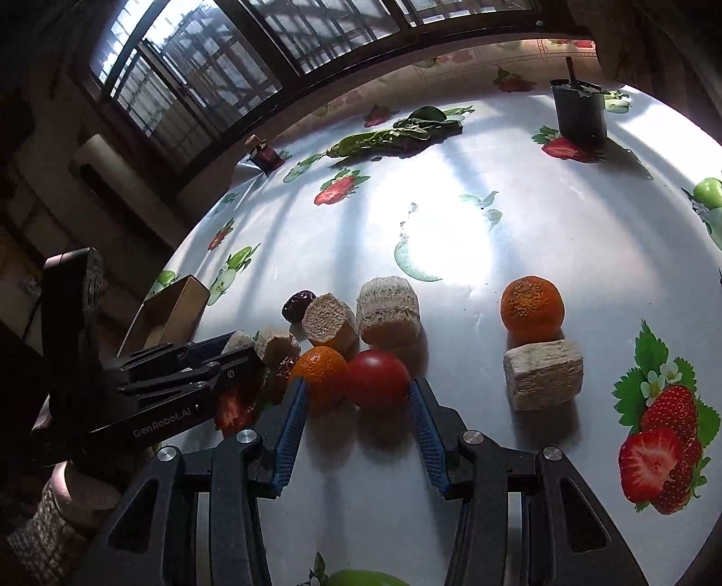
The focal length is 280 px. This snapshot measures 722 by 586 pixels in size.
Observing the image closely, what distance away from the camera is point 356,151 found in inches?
13.63

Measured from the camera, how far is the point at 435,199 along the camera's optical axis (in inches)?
8.26

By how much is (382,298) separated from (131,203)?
6.756 feet

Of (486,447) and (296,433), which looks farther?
(296,433)

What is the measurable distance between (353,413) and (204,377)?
3.37 inches

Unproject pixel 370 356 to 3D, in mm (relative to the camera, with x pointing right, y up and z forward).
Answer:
(6, -20, 123)

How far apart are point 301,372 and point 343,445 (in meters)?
0.045

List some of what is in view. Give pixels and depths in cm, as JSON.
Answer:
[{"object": "orange", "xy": [321, 370], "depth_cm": 12.7}, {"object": "tomato", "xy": [377, 377], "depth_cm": 11.6}]

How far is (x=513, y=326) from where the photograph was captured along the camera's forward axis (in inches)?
4.25

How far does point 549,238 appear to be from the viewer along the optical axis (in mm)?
137

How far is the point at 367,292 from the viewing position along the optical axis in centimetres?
14.4

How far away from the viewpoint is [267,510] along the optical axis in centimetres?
12.5

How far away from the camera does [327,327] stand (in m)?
0.156

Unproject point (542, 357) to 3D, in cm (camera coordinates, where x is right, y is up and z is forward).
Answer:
(7.0, -1.7, 8.6)

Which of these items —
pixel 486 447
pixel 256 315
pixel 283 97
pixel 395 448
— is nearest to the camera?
pixel 486 447

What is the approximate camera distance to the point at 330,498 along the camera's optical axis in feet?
0.383

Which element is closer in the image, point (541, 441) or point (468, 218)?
point (541, 441)
